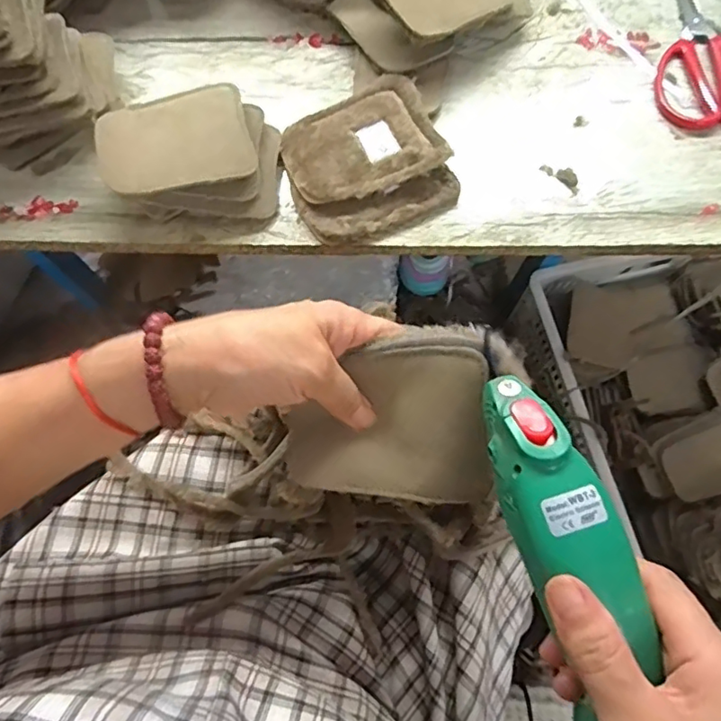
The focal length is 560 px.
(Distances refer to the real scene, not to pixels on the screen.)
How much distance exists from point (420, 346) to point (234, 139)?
0.252m

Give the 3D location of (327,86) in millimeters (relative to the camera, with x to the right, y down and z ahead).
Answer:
(-30, -251, 512)

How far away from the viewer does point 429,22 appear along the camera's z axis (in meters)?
0.452

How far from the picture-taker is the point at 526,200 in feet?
1.535

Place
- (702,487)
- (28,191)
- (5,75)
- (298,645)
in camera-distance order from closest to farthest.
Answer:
(298,645)
(5,75)
(28,191)
(702,487)

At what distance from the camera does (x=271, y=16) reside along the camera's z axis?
537 mm

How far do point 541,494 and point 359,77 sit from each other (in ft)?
1.349

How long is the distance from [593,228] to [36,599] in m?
0.489

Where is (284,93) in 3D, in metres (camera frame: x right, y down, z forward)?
(-0.070, -0.244, 0.512)

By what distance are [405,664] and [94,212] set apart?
1.416 ft

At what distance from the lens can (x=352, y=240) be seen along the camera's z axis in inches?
17.61

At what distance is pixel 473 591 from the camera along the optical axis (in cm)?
40.9

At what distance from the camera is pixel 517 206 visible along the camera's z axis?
0.466 meters

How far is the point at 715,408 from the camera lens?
81.1cm

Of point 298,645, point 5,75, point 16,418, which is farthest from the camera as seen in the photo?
point 5,75

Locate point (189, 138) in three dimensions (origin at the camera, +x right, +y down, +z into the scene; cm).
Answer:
(-13.2, -17.1, 43.0)

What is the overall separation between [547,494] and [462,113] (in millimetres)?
385

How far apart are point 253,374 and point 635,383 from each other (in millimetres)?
747

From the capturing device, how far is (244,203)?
444 mm

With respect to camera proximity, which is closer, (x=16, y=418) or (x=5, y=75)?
(x=16, y=418)

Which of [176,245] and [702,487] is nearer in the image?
[176,245]

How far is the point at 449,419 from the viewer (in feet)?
0.955

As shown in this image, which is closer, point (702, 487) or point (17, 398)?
point (17, 398)
